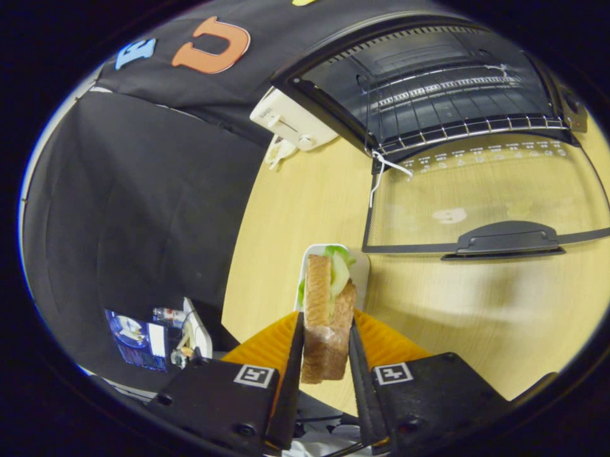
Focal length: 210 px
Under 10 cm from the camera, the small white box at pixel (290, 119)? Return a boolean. false
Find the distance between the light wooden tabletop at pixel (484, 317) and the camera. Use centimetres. 10.6 cm
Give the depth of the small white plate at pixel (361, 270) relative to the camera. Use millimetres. 203 mm
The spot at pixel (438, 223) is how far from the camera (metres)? 0.172 m
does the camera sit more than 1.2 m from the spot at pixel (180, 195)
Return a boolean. false
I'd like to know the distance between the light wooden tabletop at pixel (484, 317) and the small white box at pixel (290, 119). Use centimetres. 37.6 cm
